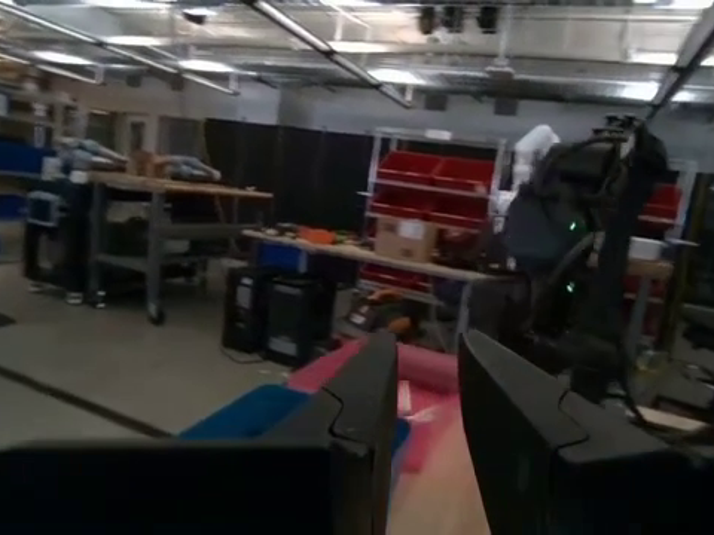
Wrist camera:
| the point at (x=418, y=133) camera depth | 184.2 inches. |
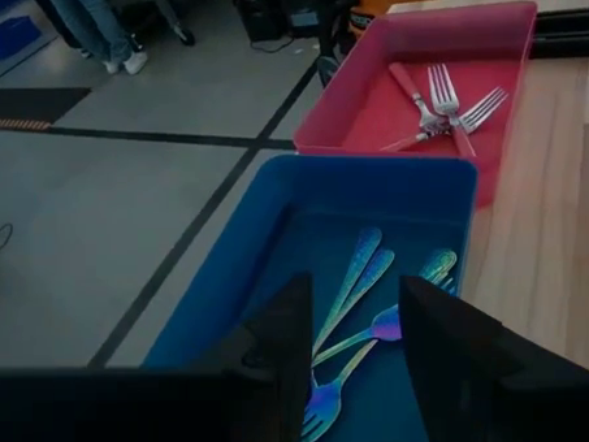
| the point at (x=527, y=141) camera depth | 15.1 inches. |
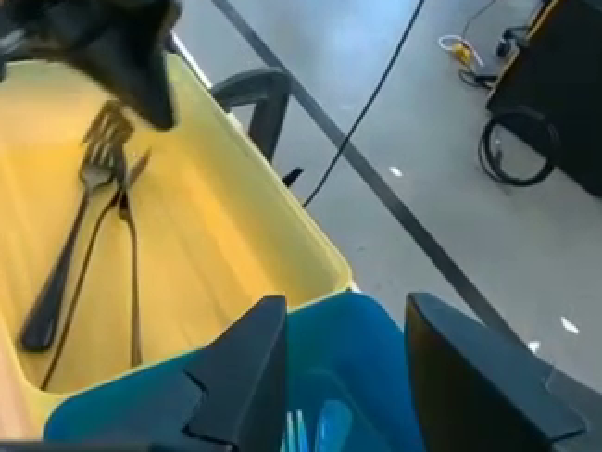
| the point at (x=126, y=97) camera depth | 11.7 inches. |
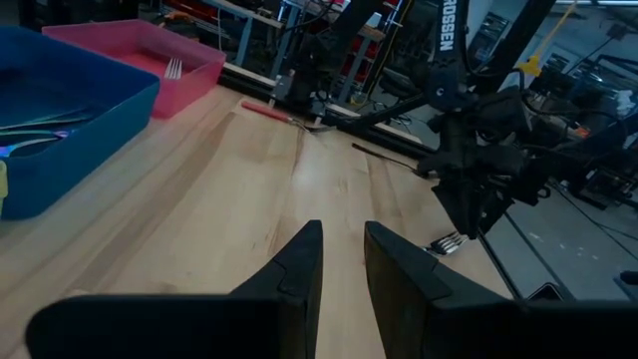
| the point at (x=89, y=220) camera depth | 11.2 inches. |
